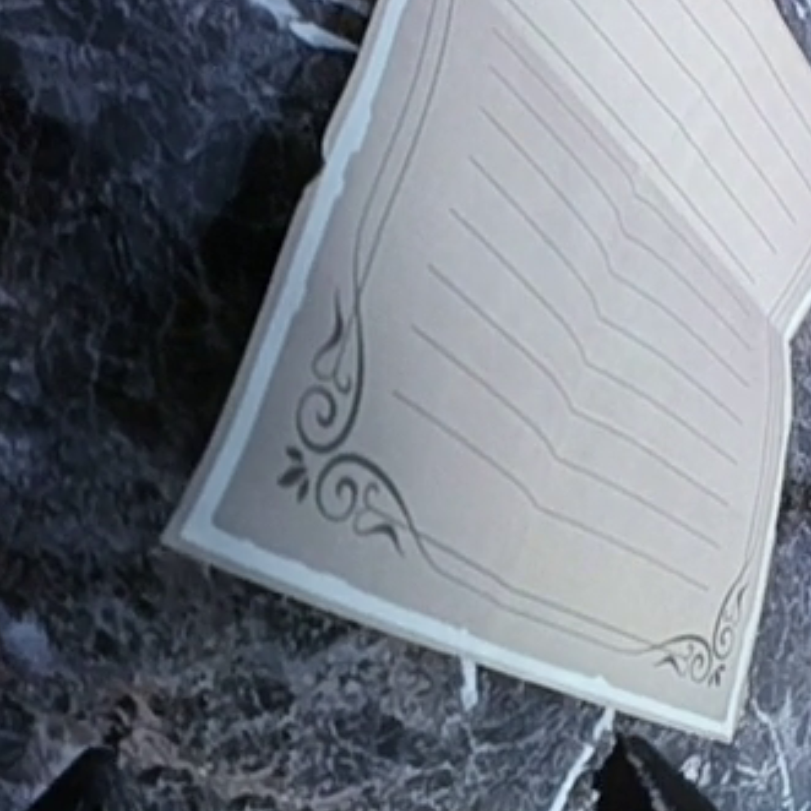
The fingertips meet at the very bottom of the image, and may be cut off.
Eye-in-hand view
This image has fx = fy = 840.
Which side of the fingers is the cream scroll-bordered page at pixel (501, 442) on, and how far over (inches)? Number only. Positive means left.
-1.0
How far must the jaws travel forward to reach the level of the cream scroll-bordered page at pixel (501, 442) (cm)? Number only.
7.5
